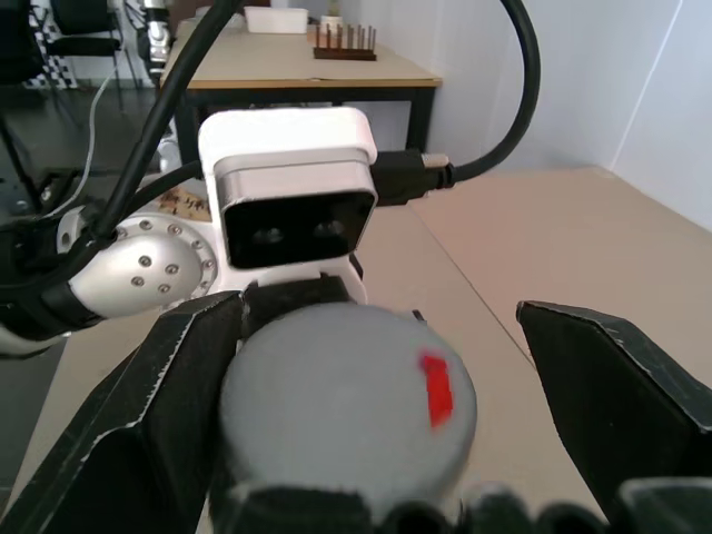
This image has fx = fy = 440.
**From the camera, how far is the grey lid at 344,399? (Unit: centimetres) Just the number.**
7.8

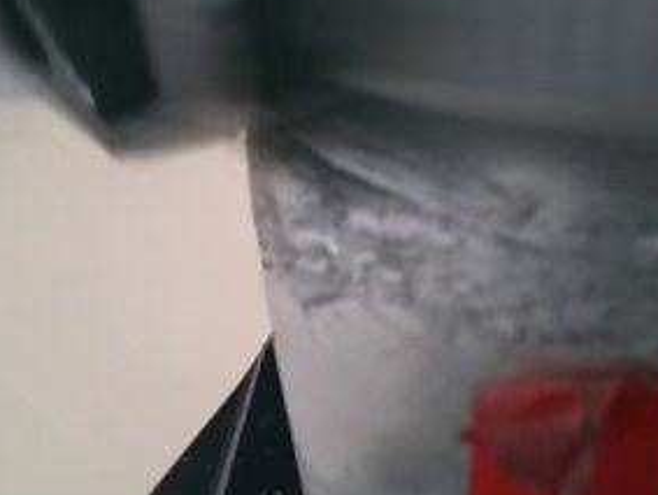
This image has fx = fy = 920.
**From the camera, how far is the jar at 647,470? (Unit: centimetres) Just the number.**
5.5

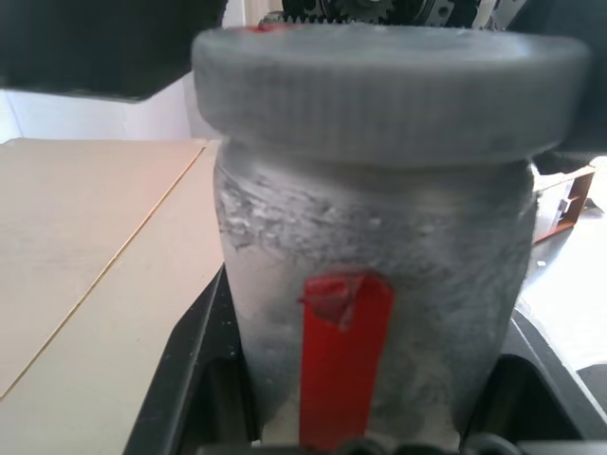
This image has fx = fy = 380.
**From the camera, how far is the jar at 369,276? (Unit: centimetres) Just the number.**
5.8

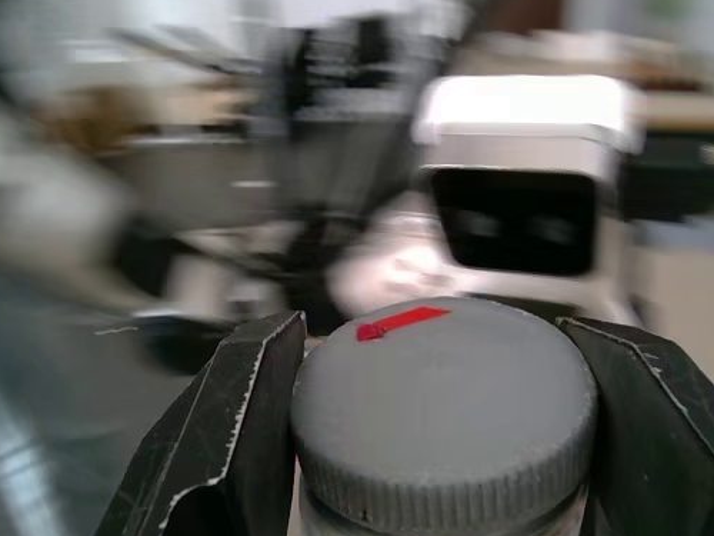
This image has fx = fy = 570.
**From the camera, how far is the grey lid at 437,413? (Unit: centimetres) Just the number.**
7.7

